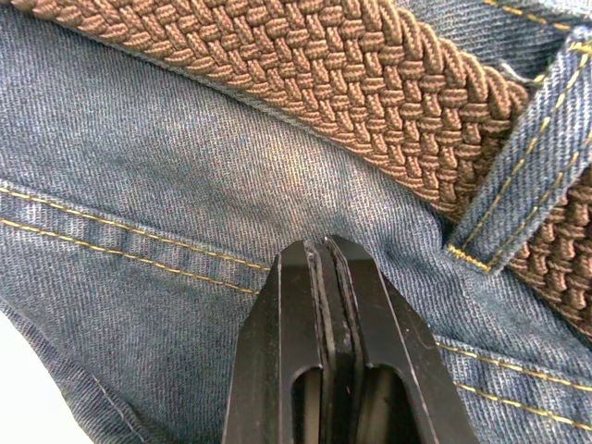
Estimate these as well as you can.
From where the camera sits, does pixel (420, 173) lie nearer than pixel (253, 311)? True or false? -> false
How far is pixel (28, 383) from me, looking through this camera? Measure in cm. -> 9.8
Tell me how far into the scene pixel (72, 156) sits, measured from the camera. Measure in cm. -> 10.0
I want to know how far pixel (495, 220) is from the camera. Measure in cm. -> 8.4
